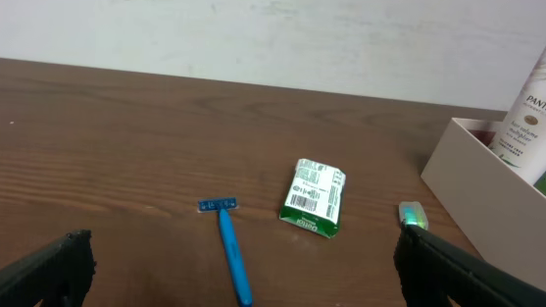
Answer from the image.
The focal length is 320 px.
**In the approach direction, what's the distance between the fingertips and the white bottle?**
Approximately 0.198 m

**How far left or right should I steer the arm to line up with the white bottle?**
0.272 m to the right

